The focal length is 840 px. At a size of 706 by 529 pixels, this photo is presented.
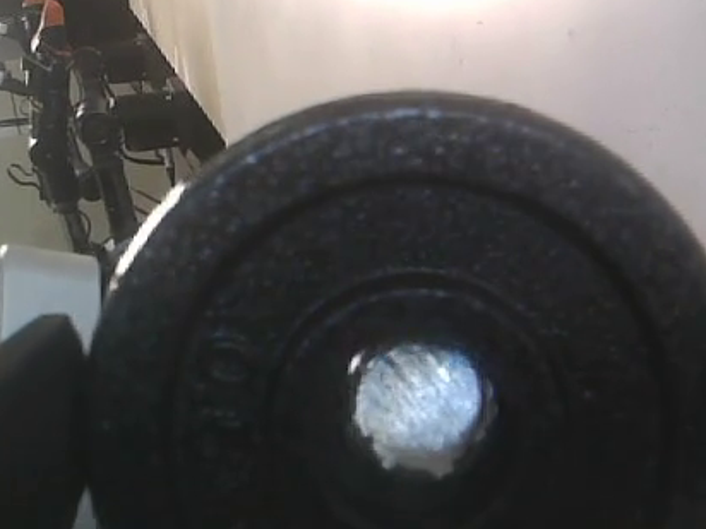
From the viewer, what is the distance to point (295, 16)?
2.062ft

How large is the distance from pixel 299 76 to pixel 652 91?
16.51 inches

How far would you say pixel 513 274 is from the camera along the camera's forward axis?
0.10m

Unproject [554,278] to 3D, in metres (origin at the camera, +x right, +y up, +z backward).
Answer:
(0.024, -0.002, -0.098)

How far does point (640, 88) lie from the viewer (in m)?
0.26

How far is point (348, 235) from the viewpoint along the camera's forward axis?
98 millimetres

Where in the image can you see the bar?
[422,411]

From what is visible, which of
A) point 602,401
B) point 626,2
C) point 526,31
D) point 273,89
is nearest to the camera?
point 602,401

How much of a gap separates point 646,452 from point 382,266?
0.125ft

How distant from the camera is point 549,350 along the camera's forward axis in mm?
100

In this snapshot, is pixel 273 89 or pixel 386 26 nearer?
pixel 386 26

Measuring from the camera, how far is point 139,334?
3.89 inches

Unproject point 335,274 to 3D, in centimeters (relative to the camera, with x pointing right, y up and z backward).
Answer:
(-0.2, -0.1, -9.9)

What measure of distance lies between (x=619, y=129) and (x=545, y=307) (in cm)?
18.9

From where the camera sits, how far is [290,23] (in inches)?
25.24

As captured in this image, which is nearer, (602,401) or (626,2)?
(602,401)

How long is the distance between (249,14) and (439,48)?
428 mm

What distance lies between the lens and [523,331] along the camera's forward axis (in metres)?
0.10
